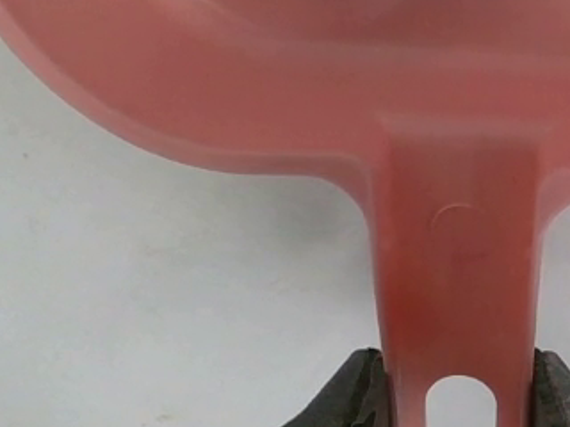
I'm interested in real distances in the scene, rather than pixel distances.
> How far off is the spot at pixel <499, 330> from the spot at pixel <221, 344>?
10.6 centimetres.
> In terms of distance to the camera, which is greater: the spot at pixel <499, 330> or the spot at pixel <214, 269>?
The spot at pixel <214, 269>.
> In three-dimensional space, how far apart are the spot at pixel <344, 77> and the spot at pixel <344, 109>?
0.8 centimetres.
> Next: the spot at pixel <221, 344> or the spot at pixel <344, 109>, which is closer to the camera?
The spot at pixel <344, 109>.
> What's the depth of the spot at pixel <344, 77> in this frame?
12.4 centimetres.
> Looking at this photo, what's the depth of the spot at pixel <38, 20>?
11.8 centimetres.
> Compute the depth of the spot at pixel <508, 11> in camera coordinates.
12.2 centimetres.
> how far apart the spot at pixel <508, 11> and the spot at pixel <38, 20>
6.8 centimetres.
